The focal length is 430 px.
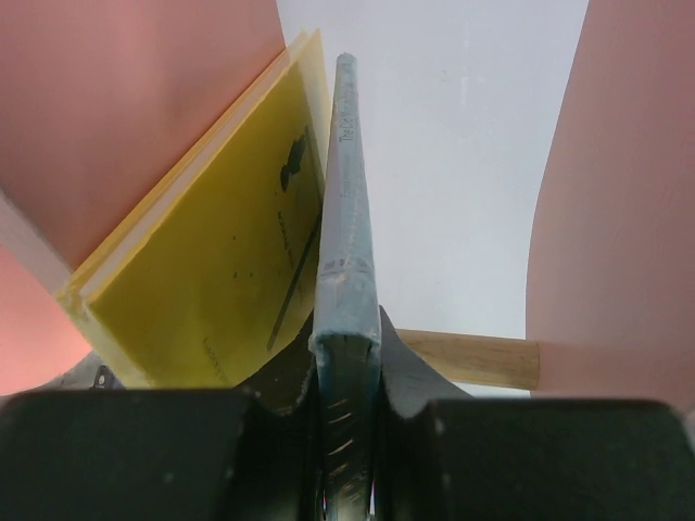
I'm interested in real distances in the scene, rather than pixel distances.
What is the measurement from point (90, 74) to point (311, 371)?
0.091 m

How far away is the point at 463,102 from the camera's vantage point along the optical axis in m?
0.597

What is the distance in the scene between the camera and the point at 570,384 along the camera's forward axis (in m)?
0.196

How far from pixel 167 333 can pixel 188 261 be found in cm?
2.3

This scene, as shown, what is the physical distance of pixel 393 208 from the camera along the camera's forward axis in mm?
649

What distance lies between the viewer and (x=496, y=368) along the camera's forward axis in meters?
0.252

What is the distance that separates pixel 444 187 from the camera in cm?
62.7

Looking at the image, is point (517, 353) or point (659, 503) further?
point (517, 353)

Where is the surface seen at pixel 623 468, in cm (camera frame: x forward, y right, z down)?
(3.1, 2.0, 1.5)

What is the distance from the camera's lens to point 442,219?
638 millimetres

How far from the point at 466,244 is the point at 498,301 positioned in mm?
102

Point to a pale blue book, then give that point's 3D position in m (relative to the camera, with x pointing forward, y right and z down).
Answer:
(345,217), at (0.107, -0.002, -0.011)

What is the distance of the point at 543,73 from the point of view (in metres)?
0.569

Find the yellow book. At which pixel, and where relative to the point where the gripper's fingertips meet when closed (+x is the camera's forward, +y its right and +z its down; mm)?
(217, 271), offset (2, -47, -15)

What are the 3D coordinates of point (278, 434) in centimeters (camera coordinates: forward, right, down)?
(5.8, -1.0, 2.4)

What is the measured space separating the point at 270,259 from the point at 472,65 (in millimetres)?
516

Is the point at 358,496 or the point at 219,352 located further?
the point at 219,352

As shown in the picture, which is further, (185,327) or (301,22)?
(301,22)

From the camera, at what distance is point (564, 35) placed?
55.4 cm
